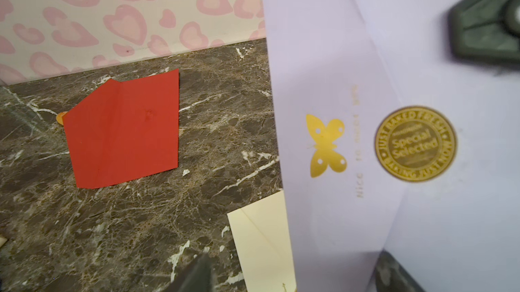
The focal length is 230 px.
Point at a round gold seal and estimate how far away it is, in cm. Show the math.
Location: (416, 136)
Opposite edges: (398, 110), (432, 177)
Size in pixels = sqrt((432 - 398)^2 + (177 - 110)^2) = 75 px
Actual size ≈ 2.4 cm
Depth = focal length * actual size / size in pixels = 230 * 2.4 / 75 = 7.4 cm
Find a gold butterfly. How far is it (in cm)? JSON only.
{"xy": [325, 134], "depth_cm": 8.4}
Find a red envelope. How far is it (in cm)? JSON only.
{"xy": [122, 124], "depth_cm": 36.7}
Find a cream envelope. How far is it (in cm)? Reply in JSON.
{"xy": [259, 222], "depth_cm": 27.8}
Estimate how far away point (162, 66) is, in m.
0.46
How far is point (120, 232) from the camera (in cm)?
27.7
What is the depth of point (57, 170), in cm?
32.9
